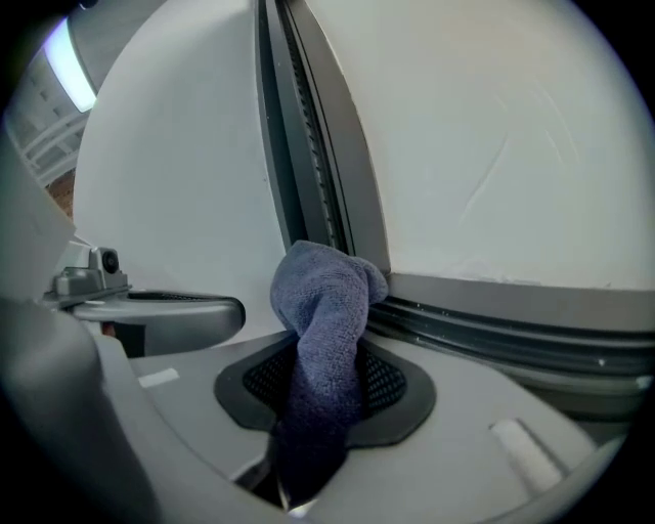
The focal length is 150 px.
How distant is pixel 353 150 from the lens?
147 millimetres

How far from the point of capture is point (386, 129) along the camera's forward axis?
13.1 cm

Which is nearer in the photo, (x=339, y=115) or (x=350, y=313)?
(x=350, y=313)

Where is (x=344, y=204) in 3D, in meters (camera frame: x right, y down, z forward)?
(0.016, -0.053, 0.145)

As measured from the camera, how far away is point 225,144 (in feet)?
0.508

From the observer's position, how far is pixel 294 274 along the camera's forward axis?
102 mm

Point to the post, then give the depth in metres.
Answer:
[307,155], 0.131 metres

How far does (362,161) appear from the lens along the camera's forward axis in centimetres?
15.4

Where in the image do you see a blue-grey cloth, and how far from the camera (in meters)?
(324,306), 0.085 meters

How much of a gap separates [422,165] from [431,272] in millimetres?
104

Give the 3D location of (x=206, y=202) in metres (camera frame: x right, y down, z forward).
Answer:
(-0.149, -0.069, 0.154)

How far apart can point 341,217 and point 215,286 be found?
172 millimetres

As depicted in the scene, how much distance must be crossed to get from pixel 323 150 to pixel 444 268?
0.161m

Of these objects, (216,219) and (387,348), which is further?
(216,219)

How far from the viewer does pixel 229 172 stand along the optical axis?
0.164 m

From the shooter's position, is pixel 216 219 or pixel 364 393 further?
pixel 216 219

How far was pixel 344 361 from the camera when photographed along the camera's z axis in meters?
0.071

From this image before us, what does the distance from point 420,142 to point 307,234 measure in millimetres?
146

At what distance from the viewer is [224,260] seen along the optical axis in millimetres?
172

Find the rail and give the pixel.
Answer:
[511, 328]
